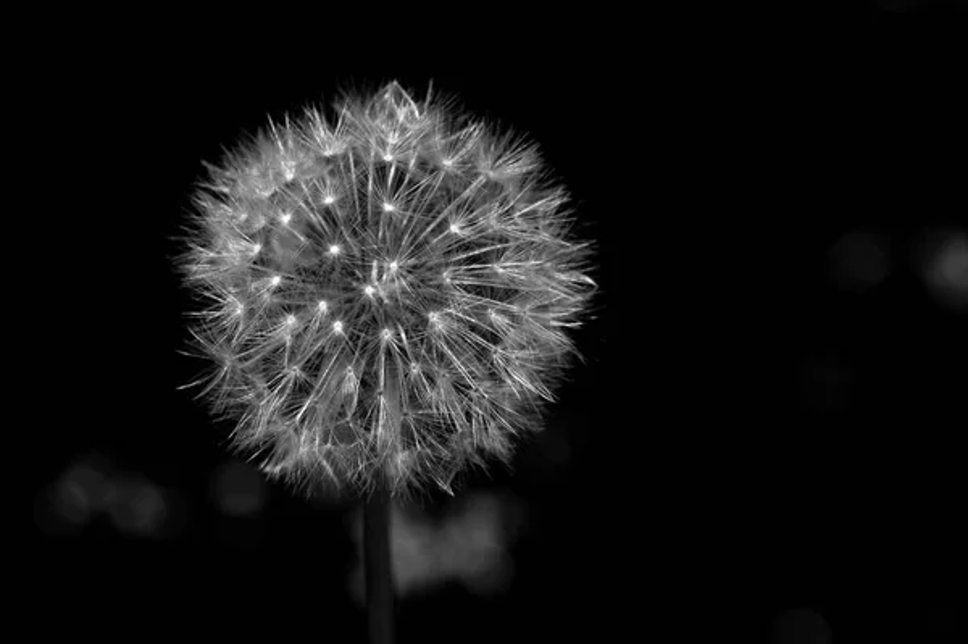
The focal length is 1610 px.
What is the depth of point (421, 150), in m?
0.185
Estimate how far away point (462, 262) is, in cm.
18.0
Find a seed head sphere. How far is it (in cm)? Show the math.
Location: (381, 292)
Edges: (210, 399), (559, 186)
Size in pixels = √((559 − 210)² + (399 − 186)²) = 409 px
Actual size ≈ 4.5 cm
Depth = focal length × actual size ÷ size in pixels = 1610 × 4.5 ÷ 409 = 17.7 cm
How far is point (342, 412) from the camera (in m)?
0.171
